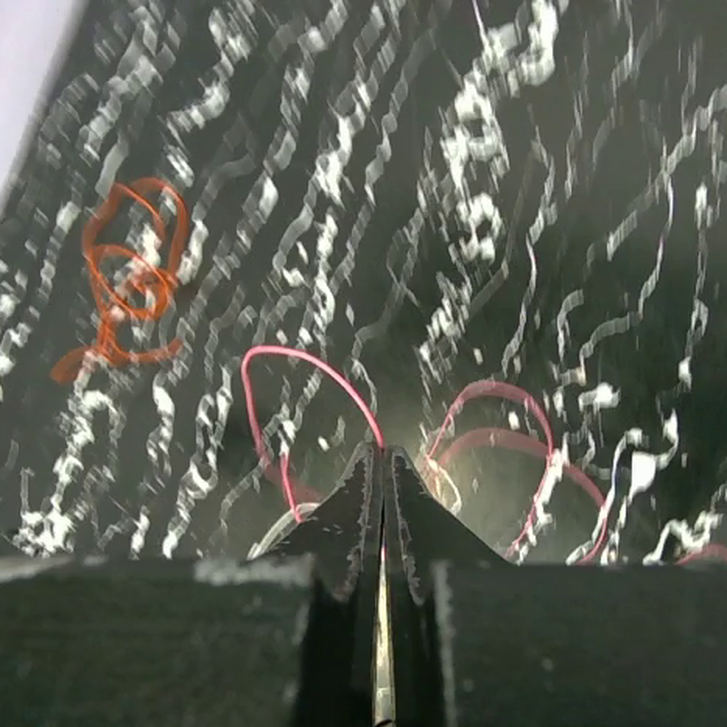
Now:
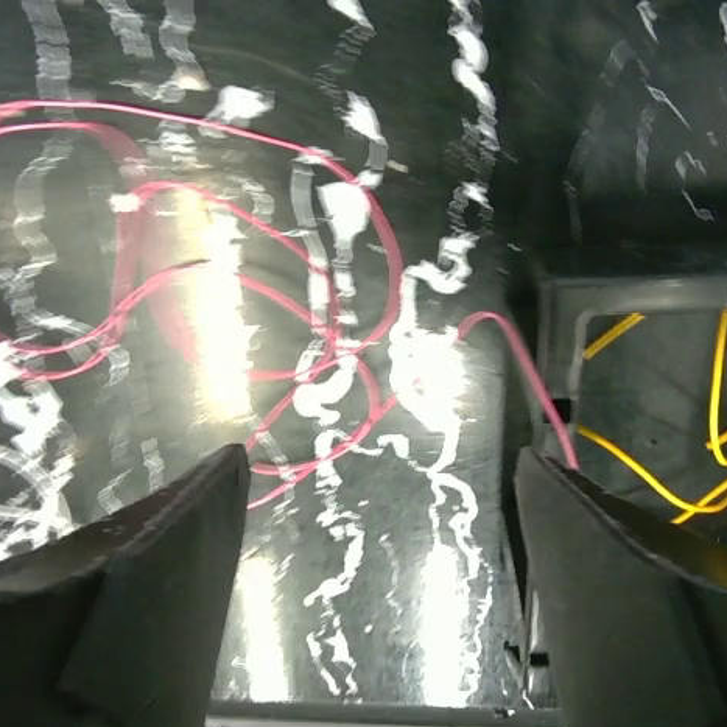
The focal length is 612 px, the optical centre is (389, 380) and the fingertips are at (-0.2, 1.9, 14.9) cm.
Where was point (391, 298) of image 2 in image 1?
[650, 536]
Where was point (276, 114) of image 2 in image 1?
[623, 406]
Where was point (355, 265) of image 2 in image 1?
[632, 506]
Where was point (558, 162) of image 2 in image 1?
out of view
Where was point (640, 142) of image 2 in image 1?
out of view
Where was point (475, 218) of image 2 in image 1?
[726, 507]
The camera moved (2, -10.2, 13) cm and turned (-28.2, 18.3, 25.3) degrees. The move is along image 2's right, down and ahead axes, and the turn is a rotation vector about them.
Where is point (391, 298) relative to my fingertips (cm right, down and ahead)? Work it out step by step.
In image 1: (650, 536)
Lens distortion: small
With the camera's turn undone = (650, 536) rotated by (28.2, -18.3, -25.3) degrees = (421, 156)
Parallax in y = 156 - 298 = -142 px
Pixels from centre = 156 - 380 = -224 px
Depth = (focal length * move down - pixels from centre * move ahead) / parallax = (612 * (-10.2) - (-224) * 13) / (-142) = (-6242.4 - (-2912)) / (-142) = -3330.4 / (-142) = 23.5 cm
Right of the camera = (x - centre x) * depth / focal length = (391 - 389) * 23.5 / 612 = 0.1 cm
Down from the camera = (y - centre y) * depth / focal length = (298 - 380) * 23.5 / 612 = -3.1 cm
Offset = (right, down, depth) - fingertips = (0.1, -3.1, 23.5) - (-0.2, 1.9, 14.9) = (0.3, -5.0, 8.6) cm
Between the fingers? no
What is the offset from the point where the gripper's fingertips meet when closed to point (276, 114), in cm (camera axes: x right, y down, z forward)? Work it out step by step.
In image 1: (623, 406)
Lens distortion: small
With the camera's turn undone = (623, 406) rotated by (28.2, -18.3, -25.3) degrees = (354, 30)
Parallax in y = 30 - 114 = -84 px
Pixels from centre = 30 - 380 = -350 px
Depth = (focal length * move down - pixels from centre * move ahead) / parallax = (612 * (-10.2) - (-350) * 13) / (-84) = (-6242.4 - (-4550)) / (-84) = -1692.4 / (-84) = 20.1 cm
Right of the camera = (x - centre x) * depth / focal length = (276 - 389) * 20.1 / 612 = -3.7 cm
Down from the camera = (y - centre y) * depth / focal length = (114 - 380) * 20.1 / 612 = -8.7 cm
Offset = (right, down, depth) - fingertips = (-3.7, -8.7, 20.1) - (-0.2, 1.9, 14.9) = (-3.5, -10.6, 5.2) cm
Between the fingers? no
